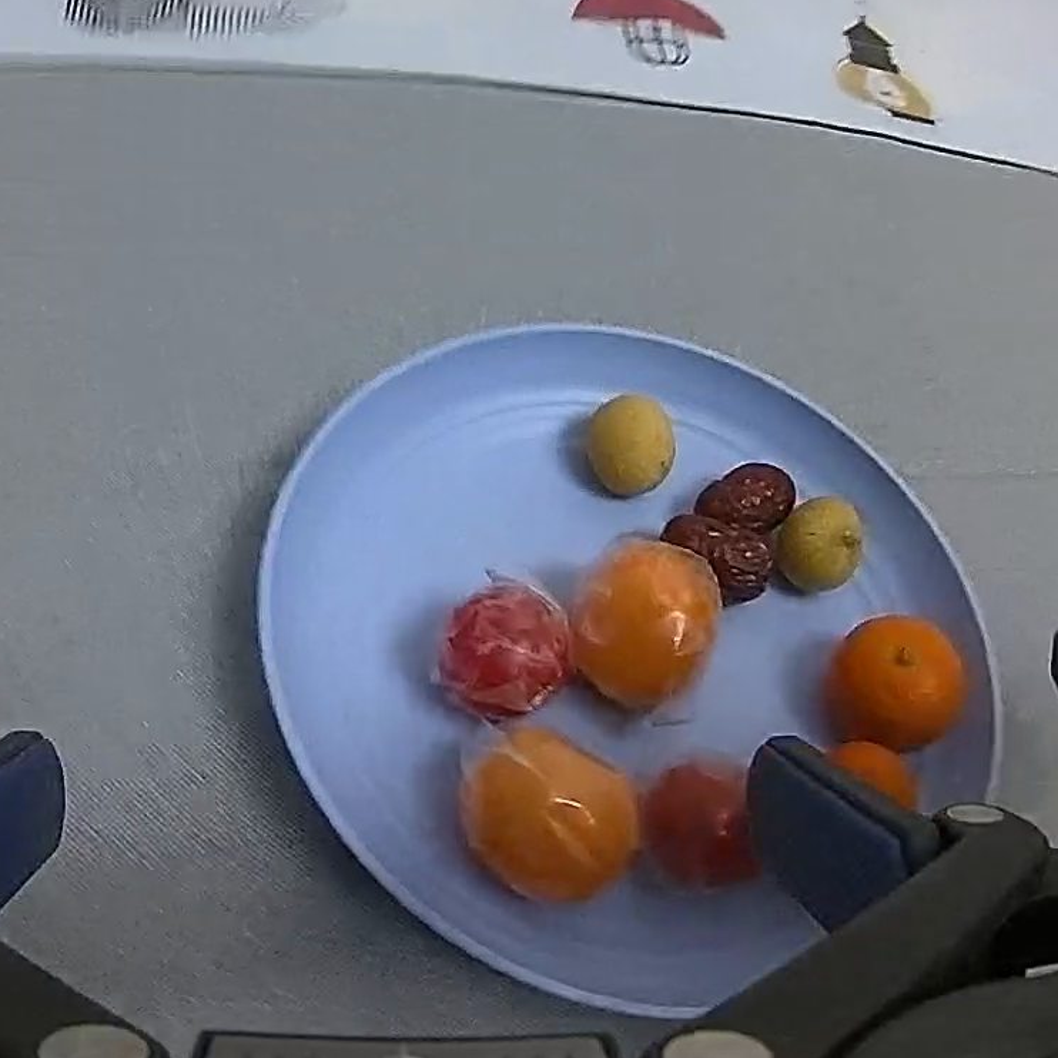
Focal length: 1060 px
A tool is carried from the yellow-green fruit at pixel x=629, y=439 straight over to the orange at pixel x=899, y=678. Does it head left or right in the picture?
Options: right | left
right
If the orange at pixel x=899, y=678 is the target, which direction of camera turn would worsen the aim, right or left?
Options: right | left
left
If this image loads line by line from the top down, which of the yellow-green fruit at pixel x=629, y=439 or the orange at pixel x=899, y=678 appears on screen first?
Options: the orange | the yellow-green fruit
the yellow-green fruit
